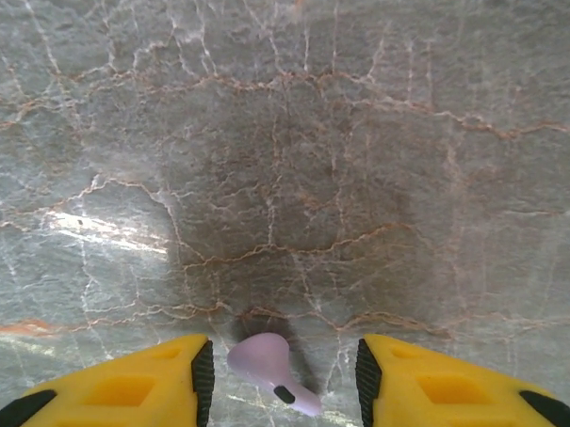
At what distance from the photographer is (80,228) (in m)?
0.093

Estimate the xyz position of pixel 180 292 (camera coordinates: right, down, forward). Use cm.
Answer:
(-2.8, 2.1, 9.8)

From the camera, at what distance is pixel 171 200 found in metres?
0.089

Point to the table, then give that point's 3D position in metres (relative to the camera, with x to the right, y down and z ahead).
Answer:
(280,131), at (-0.001, -0.019, 0.083)

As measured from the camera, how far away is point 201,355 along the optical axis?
8.1 cm

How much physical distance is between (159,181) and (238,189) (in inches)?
0.75

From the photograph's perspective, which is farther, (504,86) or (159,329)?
(159,329)

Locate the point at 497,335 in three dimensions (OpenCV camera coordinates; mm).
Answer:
(58, 33, 100)

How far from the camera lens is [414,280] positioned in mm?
95

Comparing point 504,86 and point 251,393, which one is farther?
point 251,393

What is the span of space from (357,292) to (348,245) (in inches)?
0.55

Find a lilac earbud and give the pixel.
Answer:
(259, 355)

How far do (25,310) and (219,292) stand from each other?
0.055 m

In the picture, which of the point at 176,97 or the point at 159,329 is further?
the point at 159,329

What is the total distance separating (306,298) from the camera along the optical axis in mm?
98

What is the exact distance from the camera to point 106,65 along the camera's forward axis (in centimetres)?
7.9

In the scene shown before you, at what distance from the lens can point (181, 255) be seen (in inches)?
3.71

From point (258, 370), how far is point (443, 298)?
5.1cm

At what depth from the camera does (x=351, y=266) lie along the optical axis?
9.4cm
